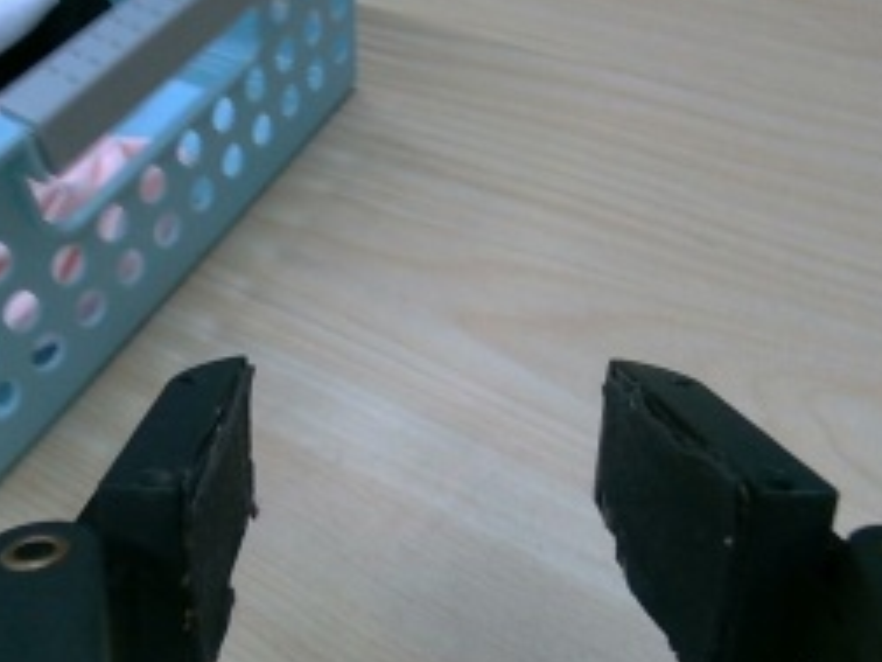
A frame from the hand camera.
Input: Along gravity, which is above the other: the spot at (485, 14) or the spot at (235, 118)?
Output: The spot at (235, 118).
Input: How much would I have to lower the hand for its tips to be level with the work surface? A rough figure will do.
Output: 7 centimeters.
